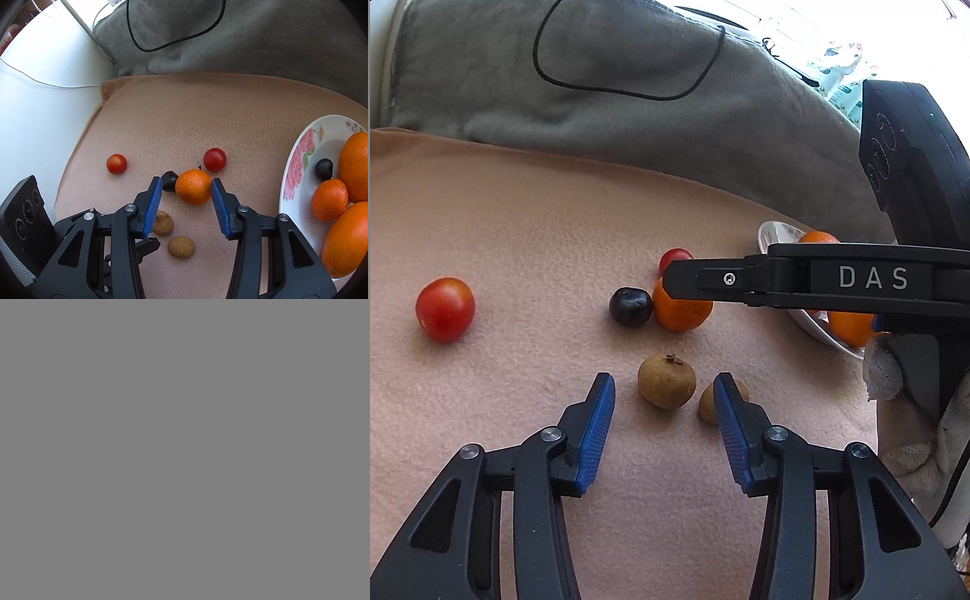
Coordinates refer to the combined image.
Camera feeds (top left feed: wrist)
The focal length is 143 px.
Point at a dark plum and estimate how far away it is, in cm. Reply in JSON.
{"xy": [169, 183], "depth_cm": 14.9}
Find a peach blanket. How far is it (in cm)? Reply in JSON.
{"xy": [207, 119], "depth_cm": 18.7}
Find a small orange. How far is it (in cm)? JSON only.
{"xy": [193, 186], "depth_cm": 12.1}
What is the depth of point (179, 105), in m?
0.221
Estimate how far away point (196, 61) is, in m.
0.197
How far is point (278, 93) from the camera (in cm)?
15.5
